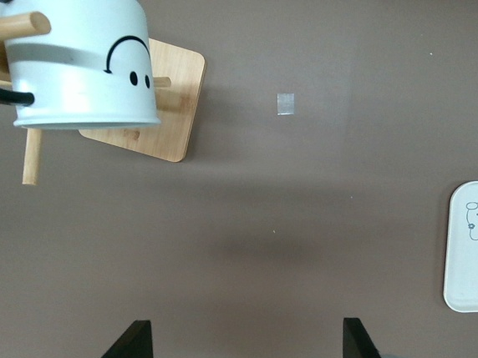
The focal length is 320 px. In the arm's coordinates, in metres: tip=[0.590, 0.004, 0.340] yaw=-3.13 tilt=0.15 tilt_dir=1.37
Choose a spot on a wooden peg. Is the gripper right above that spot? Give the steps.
Wooden peg: at (34, 137)
Spot straight below the gripper: (270, 192)
Offset right in the image: about -0.176 m
Offset up in the image: about 0.094 m
Image right, in the arm's axes = (cos(yaw), sin(yaw)) = (cos(-3.13), sin(-3.13)) = (-1.000, -0.012)
Image up, in the arm's axes = (-sin(yaw), cos(yaw)) = (0.012, -1.000)
Move = offset right * image right + offset up * image up = -0.176 * (-1.000, -0.012) + 0.094 * (0.012, -1.000) = (0.177, -0.092) m
New position = tip + move = (0.590, 0.004) + (0.177, -0.092) = (0.767, -0.088) m
Length of the move = sqrt(0.177^2 + (-0.092)^2) = 0.199 m
Lined up (within 0.02 m)? 0.199 >= 0.02, so no
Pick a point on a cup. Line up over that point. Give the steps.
Cup: at (84, 71)
Spot straight below the gripper: (270, 192)
Offset right in the image: about -0.099 m
Offset up in the image: about 0.133 m
Image right, in the arm's axes = (cos(yaw), sin(yaw)) = (cos(-3.13), sin(-3.13)) = (-1.000, -0.012)
Image up, in the arm's axes = (-sin(yaw), cos(yaw)) = (0.012, -1.000)
Move = offset right * image right + offset up * image up = -0.099 * (-1.000, -0.012) + 0.133 * (0.012, -1.000) = (0.101, -0.132) m
New position = tip + move = (0.590, 0.004) + (0.101, -0.132) = (0.691, -0.128) m
Length of the move = sqrt(0.101^2 + (-0.132)^2) = 0.166 m
Already lined up (within 0.02 m)? 0.166 >= 0.02, so no
